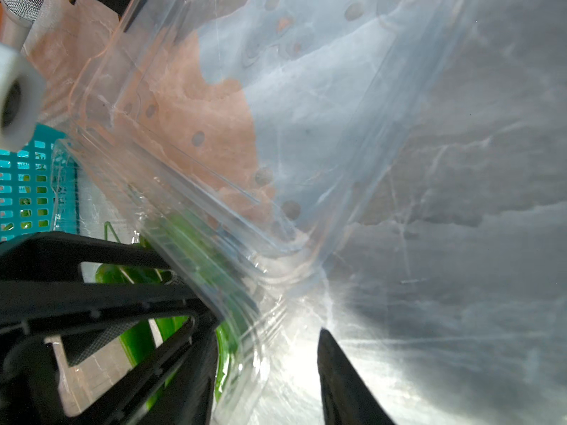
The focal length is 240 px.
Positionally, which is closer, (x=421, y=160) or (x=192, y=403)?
(x=192, y=403)

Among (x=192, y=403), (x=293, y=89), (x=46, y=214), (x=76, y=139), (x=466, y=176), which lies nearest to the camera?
(x=192, y=403)

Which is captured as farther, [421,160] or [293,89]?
[293,89]

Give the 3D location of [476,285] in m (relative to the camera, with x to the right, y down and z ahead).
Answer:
(0.068, 0.024, 0.090)

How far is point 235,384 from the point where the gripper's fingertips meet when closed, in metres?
0.078

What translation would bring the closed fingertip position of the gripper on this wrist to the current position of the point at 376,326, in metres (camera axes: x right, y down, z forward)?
(0.046, -0.003, 0.012)

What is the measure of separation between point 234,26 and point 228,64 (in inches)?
0.77

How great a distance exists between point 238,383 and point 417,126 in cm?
16.1

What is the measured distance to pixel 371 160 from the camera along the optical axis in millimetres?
105

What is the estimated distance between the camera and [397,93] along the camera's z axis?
9.8cm

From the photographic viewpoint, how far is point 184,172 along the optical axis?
16.5cm

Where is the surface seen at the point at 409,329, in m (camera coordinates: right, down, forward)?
(0.050, 0.044, 0.101)

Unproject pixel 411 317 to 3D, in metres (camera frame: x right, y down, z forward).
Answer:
(0.051, 0.039, 0.101)

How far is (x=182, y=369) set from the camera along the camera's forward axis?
7.2cm

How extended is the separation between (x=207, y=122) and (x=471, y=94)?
0.133m

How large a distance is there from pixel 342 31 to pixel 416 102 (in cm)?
4.5

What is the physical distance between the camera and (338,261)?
11.4 centimetres

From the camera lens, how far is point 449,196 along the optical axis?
9.2cm

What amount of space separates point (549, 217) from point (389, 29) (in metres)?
0.083

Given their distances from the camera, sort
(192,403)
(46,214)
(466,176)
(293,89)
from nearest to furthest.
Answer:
(192,403) < (466,176) < (293,89) < (46,214)

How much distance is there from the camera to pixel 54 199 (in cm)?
23.9

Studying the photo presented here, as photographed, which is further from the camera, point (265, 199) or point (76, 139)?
point (76, 139)

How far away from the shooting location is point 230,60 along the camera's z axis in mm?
139

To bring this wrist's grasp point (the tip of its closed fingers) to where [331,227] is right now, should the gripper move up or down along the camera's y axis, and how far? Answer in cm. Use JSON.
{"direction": "up", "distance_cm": 4.2}

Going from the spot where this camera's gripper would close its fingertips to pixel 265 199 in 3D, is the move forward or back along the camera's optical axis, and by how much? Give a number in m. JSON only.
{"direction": "forward", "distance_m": 0.036}

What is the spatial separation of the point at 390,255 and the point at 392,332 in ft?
0.100

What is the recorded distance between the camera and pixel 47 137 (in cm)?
23.1
